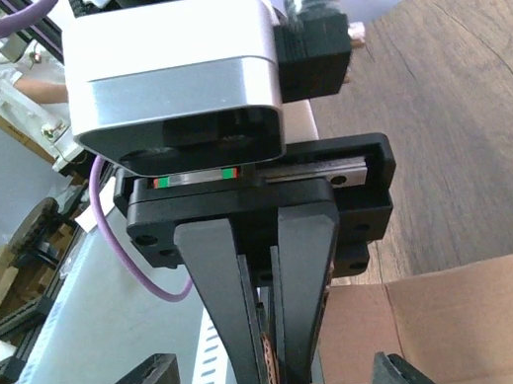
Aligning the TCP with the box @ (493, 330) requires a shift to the right.
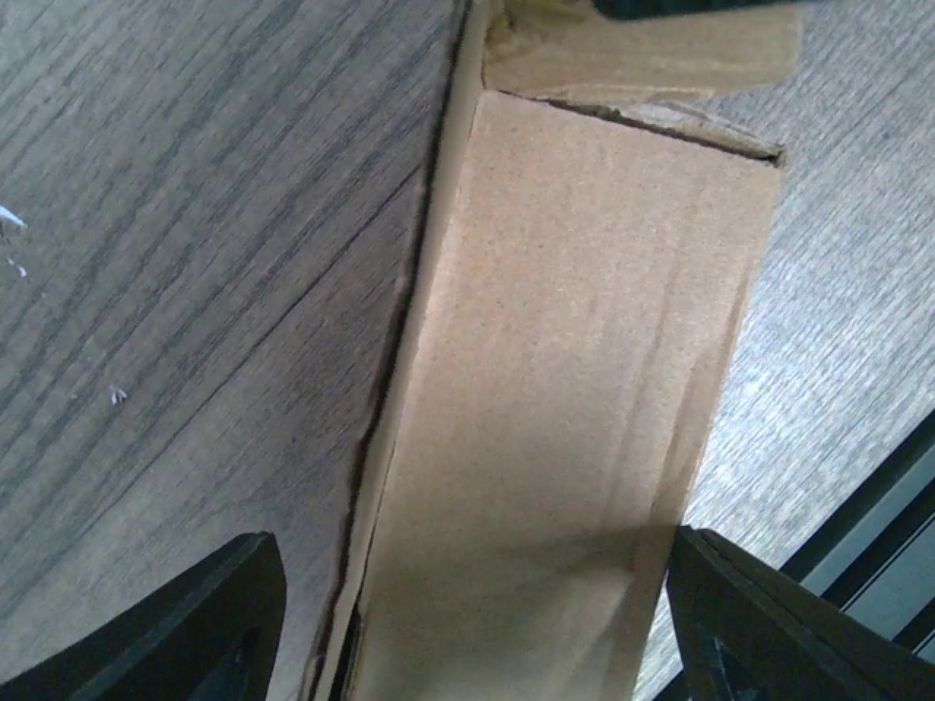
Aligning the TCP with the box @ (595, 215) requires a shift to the right.
